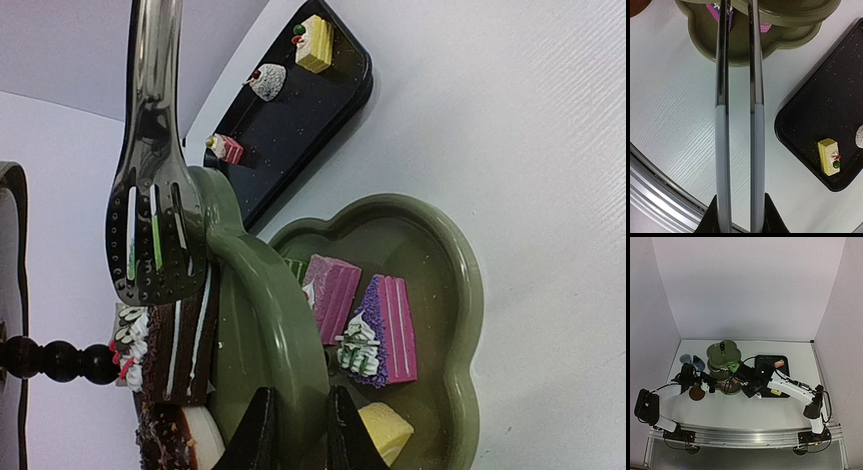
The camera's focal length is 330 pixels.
Question: Distance from the end of the fingers to the chocolate slice seen at [181, 342], please. A rough figure will do.
Answer: 60 mm

